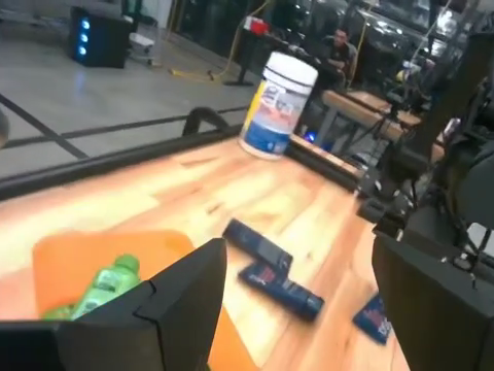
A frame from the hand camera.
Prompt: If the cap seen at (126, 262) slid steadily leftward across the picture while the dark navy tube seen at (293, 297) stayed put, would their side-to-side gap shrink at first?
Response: no

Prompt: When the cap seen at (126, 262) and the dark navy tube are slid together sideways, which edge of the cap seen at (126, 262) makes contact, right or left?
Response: right

